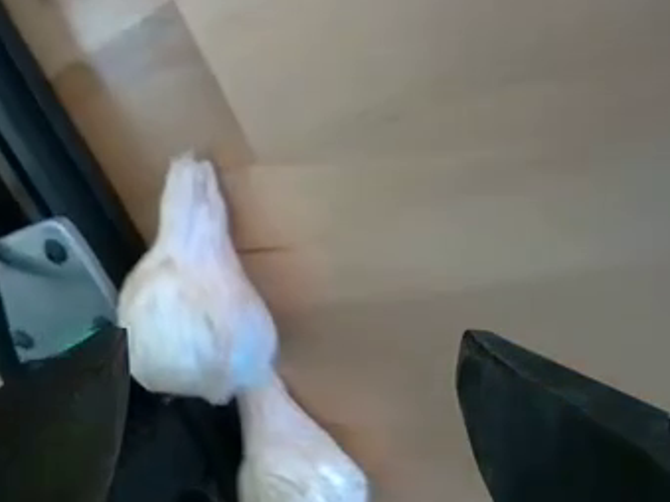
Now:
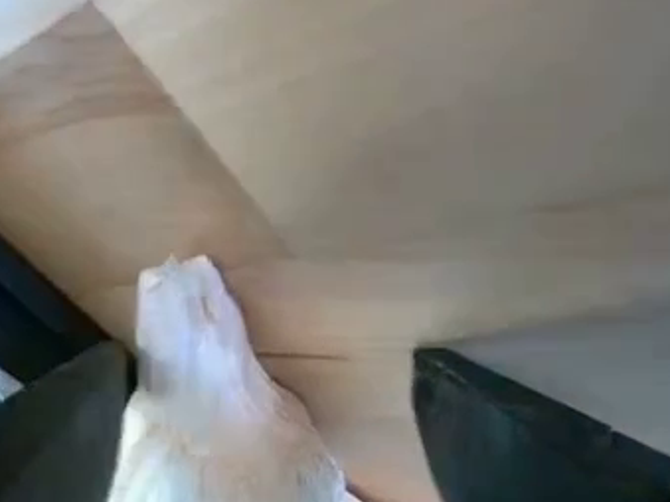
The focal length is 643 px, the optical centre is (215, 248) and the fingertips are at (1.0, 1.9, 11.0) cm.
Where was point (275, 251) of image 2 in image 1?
[252, 161]
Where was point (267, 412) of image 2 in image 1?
[231, 269]
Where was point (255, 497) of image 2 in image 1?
[212, 306]
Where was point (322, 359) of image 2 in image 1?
[275, 250]
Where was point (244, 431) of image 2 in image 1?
[213, 272]
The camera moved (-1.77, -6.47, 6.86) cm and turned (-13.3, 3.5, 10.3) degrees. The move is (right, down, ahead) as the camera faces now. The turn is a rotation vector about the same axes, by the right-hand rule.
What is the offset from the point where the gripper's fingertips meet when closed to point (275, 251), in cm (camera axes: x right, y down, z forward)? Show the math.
Match in image 1: (252, 161)
Lens distortion: small
With the camera's turn undone = (252, 161) rotated by (13.3, -3.5, -10.3) degrees = (183, 0)
Disparity in y = 0 - 251 = -251 px
Pixels from centre = 0 - 248 = -248 px
Depth = (focal length × move down - pixels from centre × move ahead) / disparity = (643 × (-6.47) - (-248) × 6.86) / (-251) = (-4160.21 - (-1701.28)) / (-251) = -2458.93 / (-251) = 9.8 cm
Right of the camera = (x - centre x) × depth / focal length = (275 - 215) × 9.8 / 643 = 0.9 cm
Down from the camera = (y - centre y) × depth / focal length = (251 - 248) × 9.8 / 643 = 0.0 cm
Offset = (right, down, depth) - fingertips = (0.9, 0.0, 9.8) - (1.0, 1.9, 11.0) = (-0.1, -1.9, -1.2) cm
Is that point where the fingertips would close? no
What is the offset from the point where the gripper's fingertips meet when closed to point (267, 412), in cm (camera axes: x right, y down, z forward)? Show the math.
Match in image 1: (231, 269)
Lens distortion: small
With the camera's turn undone = (231, 269) rotated by (13.3, -3.5, -10.3) degrees = (182, 119)
Disparity in y = 119 - 412 = -293 px
Pixels from centre = 119 - 248 = -129 px
Depth = (focal length × move down - pixels from centre × move ahead) / disparity = (643 × (-6.47) - (-129) × 6.86) / (-293) = (-4160.21 - (-884.94)) / (-293) = -3275.27 / (-293) = 11.2 cm
Right of the camera = (x - centre x) × depth / focal length = (267 - 215) × 11.2 / 643 = 0.9 cm
Down from the camera = (y - centre y) × depth / focal length = (412 - 248) × 11.2 / 643 = 2.9 cm
Offset = (right, down, depth) - fingertips = (0.9, 2.9, 11.2) - (1.0, 1.9, 11.0) = (-0.1, 1.0, 0.2) cm
Is that point where the fingertips would close? yes
